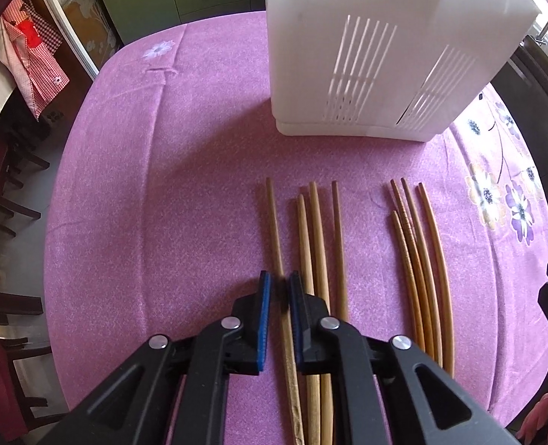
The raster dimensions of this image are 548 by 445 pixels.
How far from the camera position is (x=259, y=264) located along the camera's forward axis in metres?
0.133

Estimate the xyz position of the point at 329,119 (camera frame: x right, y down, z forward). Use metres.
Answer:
(0.035, -0.066, 0.135)

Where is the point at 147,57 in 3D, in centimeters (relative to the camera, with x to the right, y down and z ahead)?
(-15.4, -19.9, 19.6)

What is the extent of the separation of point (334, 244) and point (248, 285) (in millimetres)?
56

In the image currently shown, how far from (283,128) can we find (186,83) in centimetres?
11.2

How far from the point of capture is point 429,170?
0.491 ft

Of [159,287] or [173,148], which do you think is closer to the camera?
[159,287]

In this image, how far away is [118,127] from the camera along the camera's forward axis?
0.543 feet

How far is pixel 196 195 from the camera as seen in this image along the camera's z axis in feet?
0.476

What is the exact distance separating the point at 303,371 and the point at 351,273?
3.05 inches

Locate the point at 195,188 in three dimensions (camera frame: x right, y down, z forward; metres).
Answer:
(-0.052, -0.023, 0.146)

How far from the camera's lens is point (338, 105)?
0.121 metres

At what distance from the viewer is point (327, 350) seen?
69 mm

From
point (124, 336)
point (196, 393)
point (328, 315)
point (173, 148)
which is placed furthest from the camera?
point (173, 148)

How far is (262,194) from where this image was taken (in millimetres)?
145

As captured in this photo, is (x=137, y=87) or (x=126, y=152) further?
(x=137, y=87)

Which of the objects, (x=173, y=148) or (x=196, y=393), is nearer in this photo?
(x=196, y=393)

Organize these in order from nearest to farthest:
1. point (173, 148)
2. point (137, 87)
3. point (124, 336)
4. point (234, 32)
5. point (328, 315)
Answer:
point (328, 315) < point (124, 336) < point (173, 148) < point (137, 87) < point (234, 32)

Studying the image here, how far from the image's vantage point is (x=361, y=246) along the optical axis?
13.5 centimetres

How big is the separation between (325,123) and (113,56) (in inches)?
12.92

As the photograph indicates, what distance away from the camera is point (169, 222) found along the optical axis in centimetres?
14.0

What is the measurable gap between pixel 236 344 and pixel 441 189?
0.579 ft

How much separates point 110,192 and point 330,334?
0.177 metres
